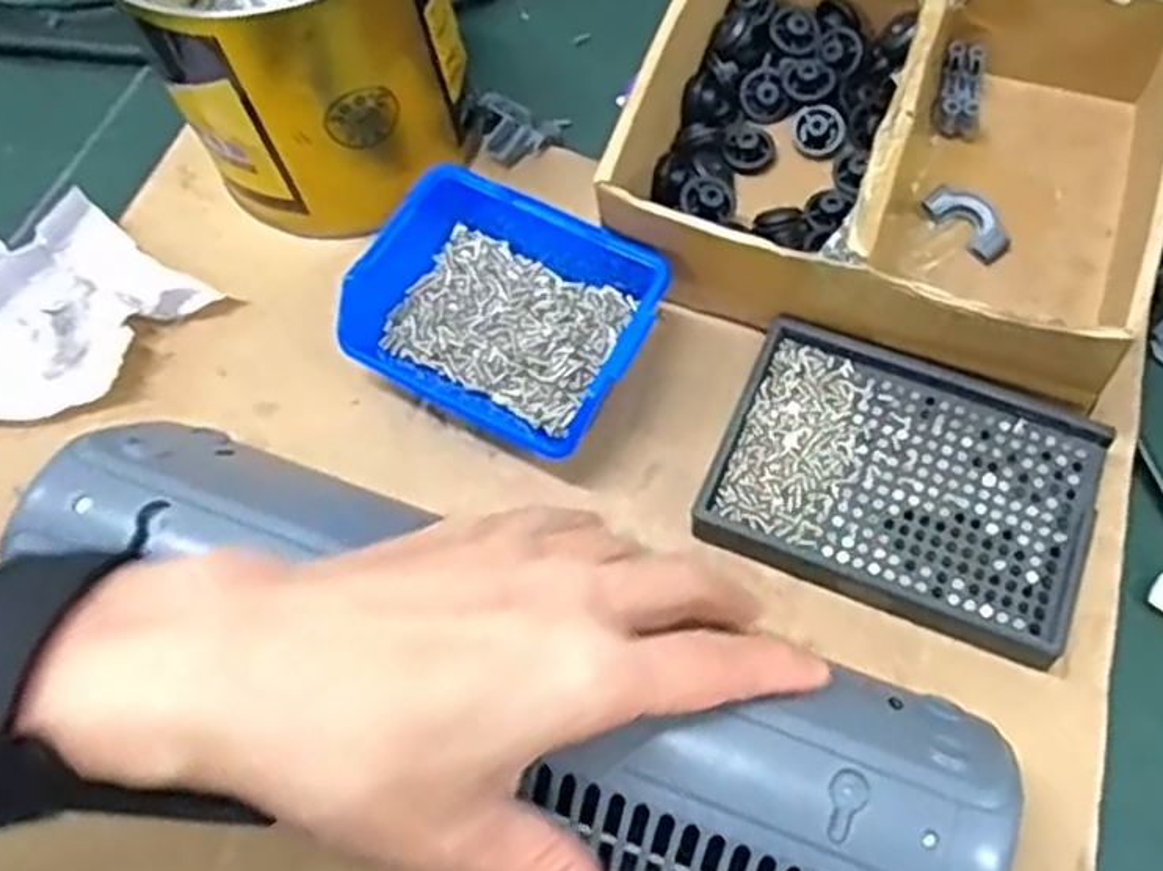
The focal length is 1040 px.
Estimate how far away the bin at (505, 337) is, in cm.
40.5
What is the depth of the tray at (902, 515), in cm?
38.5
